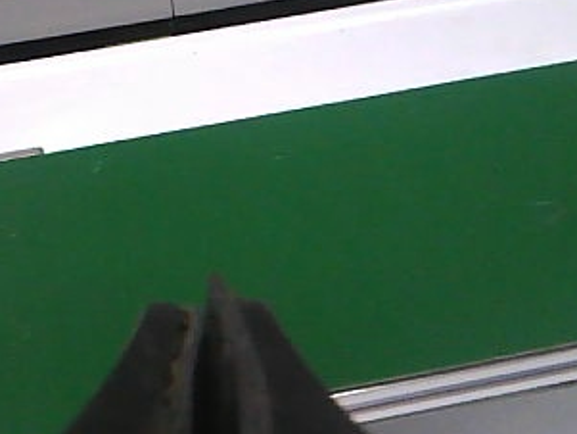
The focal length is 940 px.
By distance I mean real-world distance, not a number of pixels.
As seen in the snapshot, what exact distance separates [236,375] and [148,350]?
0.036 ft

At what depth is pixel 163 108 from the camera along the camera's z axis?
544 millimetres

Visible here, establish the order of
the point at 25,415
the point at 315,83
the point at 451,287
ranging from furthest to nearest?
the point at 315,83
the point at 451,287
the point at 25,415

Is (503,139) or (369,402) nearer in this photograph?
(369,402)

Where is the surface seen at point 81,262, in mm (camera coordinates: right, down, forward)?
(-83, 18, 374)

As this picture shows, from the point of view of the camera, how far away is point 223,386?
10.6 centimetres

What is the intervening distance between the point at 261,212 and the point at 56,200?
0.290 ft

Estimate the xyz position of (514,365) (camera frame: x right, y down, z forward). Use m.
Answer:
(0.079, 0.052, 0.348)

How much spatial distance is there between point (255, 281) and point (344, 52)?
25.0 cm

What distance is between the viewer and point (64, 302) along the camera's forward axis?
36.0cm

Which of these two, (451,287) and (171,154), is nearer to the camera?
(451,287)

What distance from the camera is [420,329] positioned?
0.353 metres

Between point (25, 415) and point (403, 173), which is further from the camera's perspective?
point (403, 173)

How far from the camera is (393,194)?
0.400 metres

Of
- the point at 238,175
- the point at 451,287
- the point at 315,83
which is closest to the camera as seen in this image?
the point at 451,287

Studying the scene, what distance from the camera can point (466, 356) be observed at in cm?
34.7

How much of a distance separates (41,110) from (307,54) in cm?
16.6

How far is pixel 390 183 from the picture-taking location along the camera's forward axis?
15.90 inches

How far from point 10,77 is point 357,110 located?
0.243m

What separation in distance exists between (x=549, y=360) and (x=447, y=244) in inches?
2.28

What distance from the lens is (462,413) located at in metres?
0.360

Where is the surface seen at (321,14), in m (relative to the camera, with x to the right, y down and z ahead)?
(0.021, -0.131, 0.608)

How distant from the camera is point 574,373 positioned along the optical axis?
35.8 centimetres
